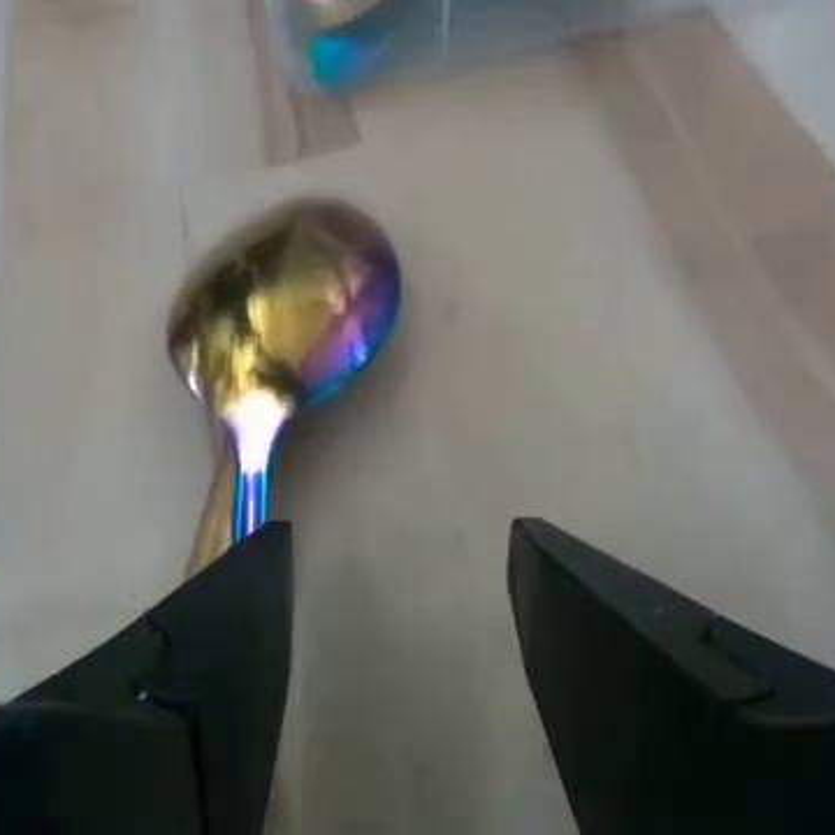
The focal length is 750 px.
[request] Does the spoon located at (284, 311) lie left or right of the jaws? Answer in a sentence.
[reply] The lateral correction needed for the spoon located at (284, 311) is to the left.
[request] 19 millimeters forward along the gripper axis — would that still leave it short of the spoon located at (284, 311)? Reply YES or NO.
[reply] YES
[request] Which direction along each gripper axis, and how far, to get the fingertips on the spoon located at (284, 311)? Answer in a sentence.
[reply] In the gripper's frame, the offset from the fingertips to the spoon located at (284, 311) is 20 millimeters left, 30 millimeters up and 30 millimeters forward.
